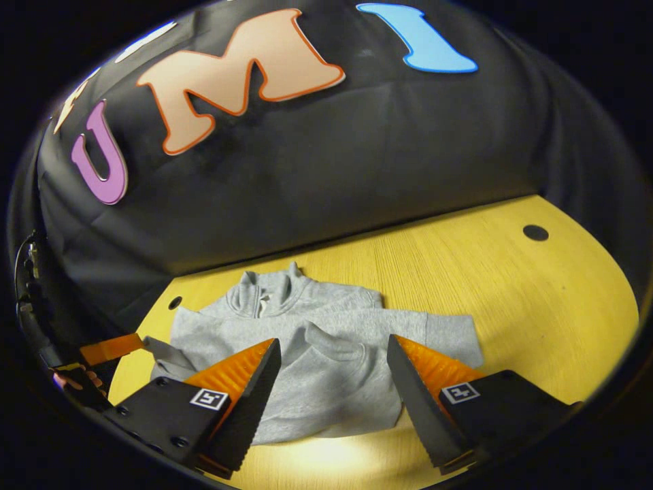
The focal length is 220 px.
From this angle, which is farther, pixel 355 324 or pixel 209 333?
pixel 209 333

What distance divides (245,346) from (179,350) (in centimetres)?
13.4

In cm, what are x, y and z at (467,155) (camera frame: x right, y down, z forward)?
(27.2, -20.0, 32.6)

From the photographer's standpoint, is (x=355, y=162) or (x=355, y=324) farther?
(x=355, y=162)

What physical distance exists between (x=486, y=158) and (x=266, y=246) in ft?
1.71

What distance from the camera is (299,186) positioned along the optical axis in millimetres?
389

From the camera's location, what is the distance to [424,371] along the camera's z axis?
90mm

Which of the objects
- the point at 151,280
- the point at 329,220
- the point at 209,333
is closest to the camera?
the point at 209,333

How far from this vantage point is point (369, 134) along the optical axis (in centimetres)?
33.1

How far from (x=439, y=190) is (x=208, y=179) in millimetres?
454

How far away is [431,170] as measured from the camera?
35.3cm

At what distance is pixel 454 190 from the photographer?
1.210 ft

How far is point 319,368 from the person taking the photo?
0.642ft

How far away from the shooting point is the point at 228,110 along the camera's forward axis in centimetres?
29.3

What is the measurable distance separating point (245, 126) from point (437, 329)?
0.45 meters

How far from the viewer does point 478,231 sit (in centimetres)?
32.9

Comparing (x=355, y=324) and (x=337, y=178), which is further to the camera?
(x=337, y=178)

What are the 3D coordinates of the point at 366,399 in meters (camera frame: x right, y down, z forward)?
(0.037, 0.168, 0.156)

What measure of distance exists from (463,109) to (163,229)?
27.96 inches

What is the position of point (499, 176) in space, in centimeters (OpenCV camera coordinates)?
(36.9, -17.1, 33.6)

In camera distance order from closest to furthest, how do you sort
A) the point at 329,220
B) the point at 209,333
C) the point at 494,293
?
the point at 494,293 → the point at 209,333 → the point at 329,220

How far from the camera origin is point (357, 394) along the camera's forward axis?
16.4 centimetres

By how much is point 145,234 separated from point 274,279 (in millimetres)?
376
